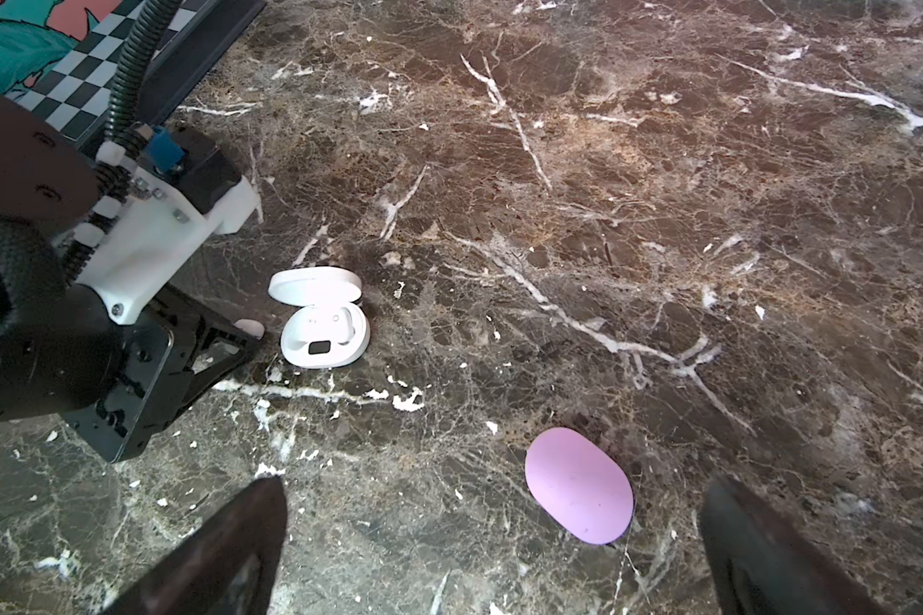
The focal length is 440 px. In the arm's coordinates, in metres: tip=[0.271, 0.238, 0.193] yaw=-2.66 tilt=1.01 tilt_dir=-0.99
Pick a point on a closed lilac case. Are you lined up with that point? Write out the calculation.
Closed lilac case: at (578, 485)
Going straight down, the gripper lands at: (535, 516)
Gap right in the picture ~ 0.025 m
Gap up in the picture ~ 0.013 m
Picture right, in the arm's axes = (cos(yaw), sin(yaw)) = (cos(-2.66), sin(-2.66)) = (-0.886, -0.463)
Picture up, in the arm's axes = (-sin(yaw), cos(yaw)) = (0.463, -0.886)
Move = gap right * picture right + gap up * picture up = 0.025 * (-0.886, -0.463) + 0.013 * (0.463, -0.886) = (-0.016, -0.023) m
Target = tip + move = (0.271, 0.238) + (-0.016, -0.023) = (0.255, 0.215) m
Distance to move = sqrt((-0.016)**2 + (-0.023)**2) = 0.028 m
Lined up (within 0.02 m)? 0.028 >= 0.02, so no
